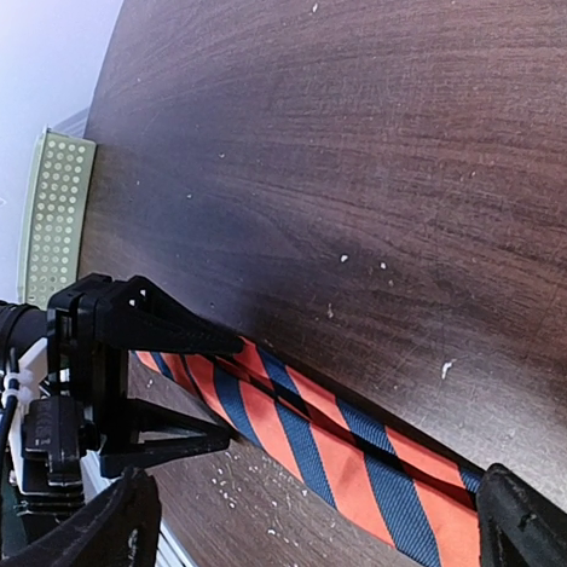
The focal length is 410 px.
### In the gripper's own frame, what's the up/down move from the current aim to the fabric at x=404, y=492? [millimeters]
That's 43 mm down, gripper frame.

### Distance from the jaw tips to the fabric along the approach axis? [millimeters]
31 mm or so.

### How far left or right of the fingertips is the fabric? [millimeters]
Approximately 34 mm to the right.

